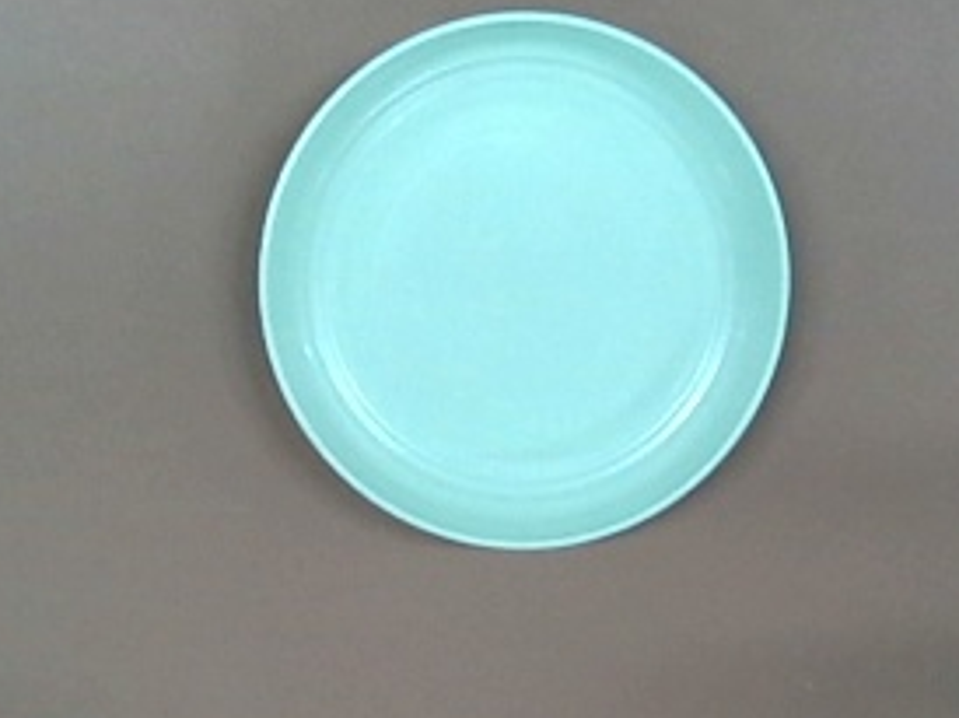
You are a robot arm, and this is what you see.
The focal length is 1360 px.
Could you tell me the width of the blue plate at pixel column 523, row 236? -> Around 19.8 centimeters
